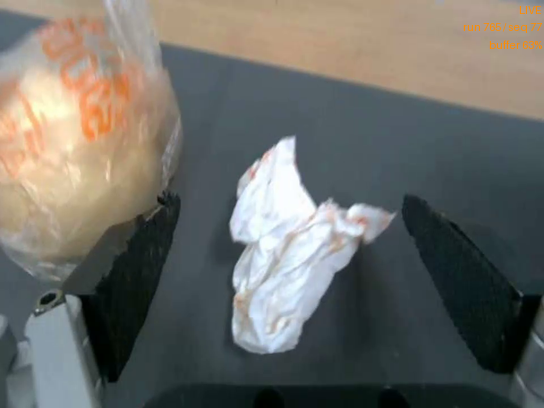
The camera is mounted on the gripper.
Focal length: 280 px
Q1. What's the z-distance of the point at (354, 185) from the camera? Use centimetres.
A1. 18

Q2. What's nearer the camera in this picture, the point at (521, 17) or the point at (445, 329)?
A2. point at (445, 329)

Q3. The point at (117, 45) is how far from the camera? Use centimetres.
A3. 13

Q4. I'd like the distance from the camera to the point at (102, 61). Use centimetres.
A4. 12

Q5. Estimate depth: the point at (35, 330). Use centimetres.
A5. 6

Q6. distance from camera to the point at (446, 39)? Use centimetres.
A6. 31

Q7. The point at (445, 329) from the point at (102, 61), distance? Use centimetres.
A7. 19

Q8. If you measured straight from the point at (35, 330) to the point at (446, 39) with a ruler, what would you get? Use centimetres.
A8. 39

